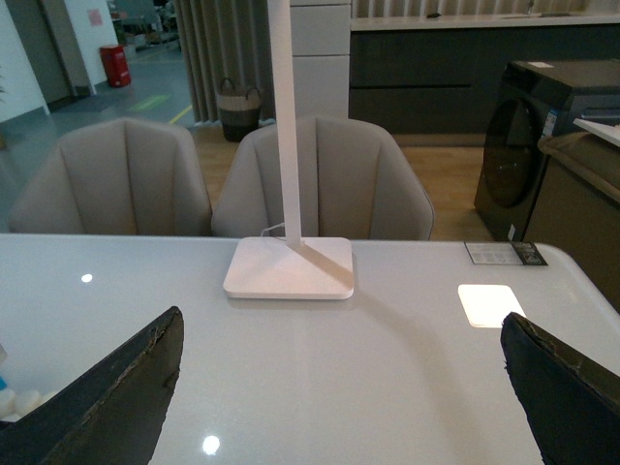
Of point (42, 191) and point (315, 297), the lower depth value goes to point (315, 297).
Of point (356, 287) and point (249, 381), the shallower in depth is point (249, 381).
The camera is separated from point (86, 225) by 999 mm.
